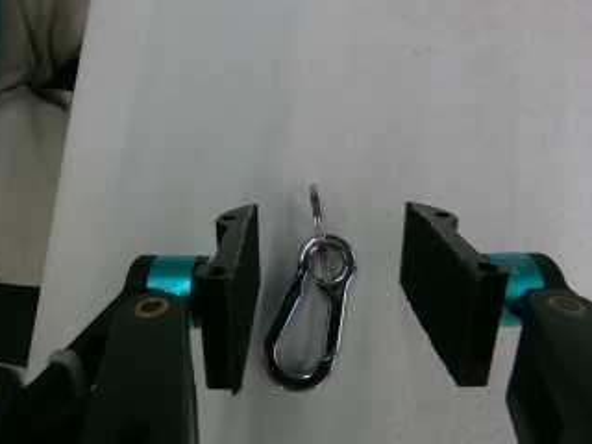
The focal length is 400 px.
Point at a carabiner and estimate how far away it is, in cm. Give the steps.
Location: (295, 382)
Opposite edges: (287, 389), (337, 238)
Size in pixels = √((337 - 287)² + (389 - 238)²) = 159 px
Actual size ≈ 5.0 cm
Depth = focal length × actual size / size in pixels = 400 × 5.0 / 159 = 12.6 cm
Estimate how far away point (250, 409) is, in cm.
12.6
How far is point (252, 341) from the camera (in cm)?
13.0
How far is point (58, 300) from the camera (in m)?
0.133
